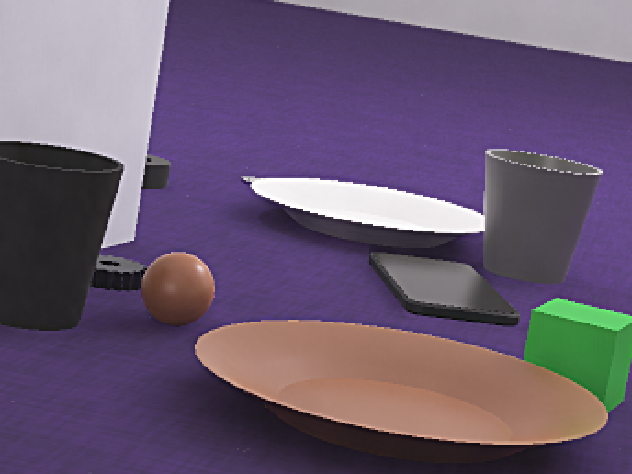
Is the distance from the camera to pixel (122, 274) smaller than the distance from the camera to the plate seen at (372, 212)? Yes or no? Answer: yes
Does the gap between the lens and the gear seen at (118, 274) exceed 200 cm? Yes or no? Answer: no
Need depth of pixel (440, 432) from the camera. [centimetres] Just the number. Answer: 84.8
camera to the phone seen at (441, 289) distance pls
[centimetres] Just the number. Answer: 116.4
So how much further back is pixel (368, 201) than the cup seen at (39, 230), then in centimetres? Just the number. Answer: 54.1
Tell me whether pixel (377, 175) is closer to the camera than pixel (333, 186). Yes or no? Answer: no
which is deeper pixel (46, 136) or pixel (383, 384) Answer: pixel (46, 136)
